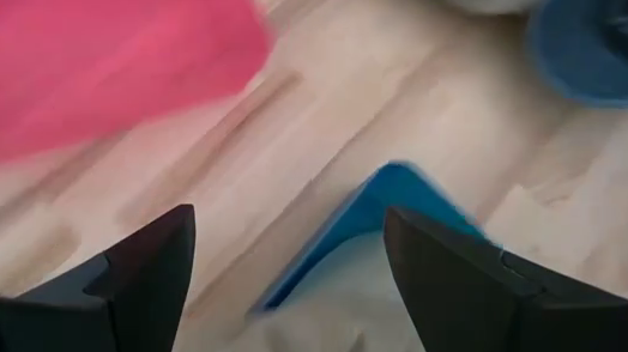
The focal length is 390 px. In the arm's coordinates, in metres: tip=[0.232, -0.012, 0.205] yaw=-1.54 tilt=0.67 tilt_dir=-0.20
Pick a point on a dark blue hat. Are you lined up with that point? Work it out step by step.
Dark blue hat: at (583, 29)
Where the gripper would land, going straight down: (222, 258)
Offset right in the image ≈ 0.325 m
Offset up in the image ≈ 0.206 m
Image right, in the arm's axes = (cos(yaw), sin(yaw)) = (cos(-1.54), sin(-1.54)) = (0.031, -1.000)
Image up, in the arm's axes = (-sin(yaw), cos(yaw)) = (1.000, 0.031)
Move = offset right × image right + offset up × image up = 0.325 × (0.031, -1.000) + 0.206 × (1.000, 0.031) = (0.216, -0.319) m
Goal = tip + move = (0.232, -0.012) + (0.216, -0.319) = (0.448, -0.331) m
Length of the move = √(0.216² + (-0.319)²) = 0.385 m
Lined up (within 0.02 m)? 0.385 ≥ 0.02, so no
